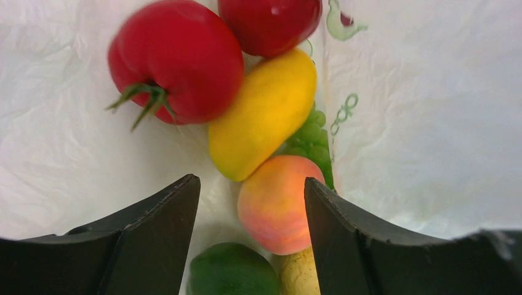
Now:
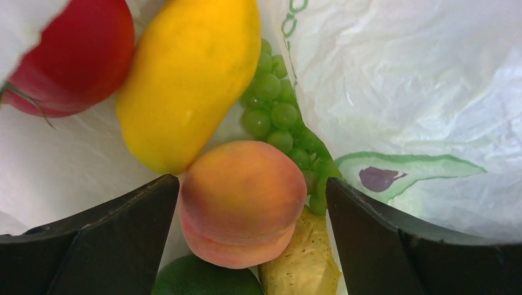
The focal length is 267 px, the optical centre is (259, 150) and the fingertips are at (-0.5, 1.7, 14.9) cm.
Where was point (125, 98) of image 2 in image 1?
[221, 122]
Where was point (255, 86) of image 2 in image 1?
[302, 130]
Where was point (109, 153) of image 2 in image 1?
[191, 155]
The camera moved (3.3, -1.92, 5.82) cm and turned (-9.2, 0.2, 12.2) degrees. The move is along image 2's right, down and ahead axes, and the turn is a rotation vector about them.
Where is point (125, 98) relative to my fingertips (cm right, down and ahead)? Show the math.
Match in image 1: (221, 122)
Lens distortion: small
Corrected for the turn = (221, 122) rotated by (9.2, -0.2, -12.2) degrees = (209, 87)
Disparity in x = 209 - 125 = 84 px
Pixels from centre = 209 - 259 = -50 px
Depth = (focal length * move right - pixels from centre * move ahead) / disparity = (267 * 3.3 - (-50) * 5.82) / 84 = (881.1 - (-291)) / 84 = 1172.1 / 84 = 14.0 cm
Right of the camera = (x - centre x) * depth / focal length = (125 - 259) * 14.0 / 267 = -7.0 cm
Down from the camera = (y - centre y) * depth / focal length = (98 - 150) * 14.0 / 267 = -2.7 cm
Offset = (right, down, depth) - fingertips = (-7.0, -2.7, 14.0) - (-0.5, 1.7, 14.9) = (-6.5, -4.4, -0.9) cm
Between the fingers? no
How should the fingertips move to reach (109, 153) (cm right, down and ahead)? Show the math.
Match in image 1: (191, 155)
Lens distortion: small
Corrected for the turn = (191, 155) rotated by (9.2, -0.2, -12.2) degrees = (188, 127)
Disparity in x = 188 - 109 = 79 px
Pixels from centre = 188 - 259 = -71 px
Depth = (focal length * move right - pixels from centre * move ahead) / disparity = (267 * 3.3 - (-71) * 5.82) / 79 = (881.1 - (-413.22)) / 79 = 1294.32 / 79 = 16.4 cm
Right of the camera ≈ -9.4 cm
Down from the camera ≈ 0.1 cm
Offset = (right, down, depth) - fingertips = (-9.4, 0.1, 16.4) - (-0.5, 1.7, 14.9) = (-8.9, -1.6, 1.5) cm
Between the fingers? no
